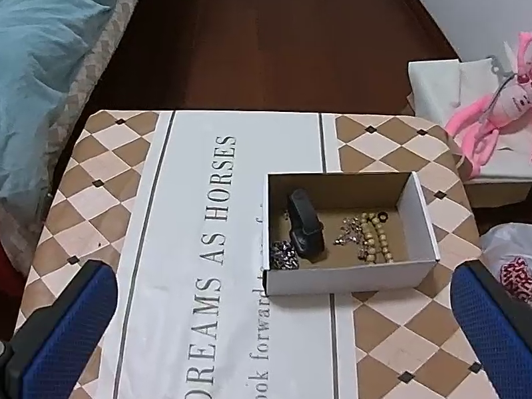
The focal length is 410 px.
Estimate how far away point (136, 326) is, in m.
0.392
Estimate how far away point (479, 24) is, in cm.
122.5
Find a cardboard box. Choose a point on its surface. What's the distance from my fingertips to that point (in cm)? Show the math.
Where the fingertips would meet: pixel (280, 250), depth ≈ 13.1 cm
Cardboard box: pixel (339, 195), depth ≈ 48.7 cm
Forward = object depth - fingertip depth = 48.7 - 13.1 = 35.6 cm
Right of the fingertips ≈ 7.0 cm
Down from the fingertips ≈ 2.7 cm
Distance = √(forward² + right² + down²) = √(35.6² + 7.0² + 2.7²) = 36.4 cm
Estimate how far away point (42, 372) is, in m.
0.065
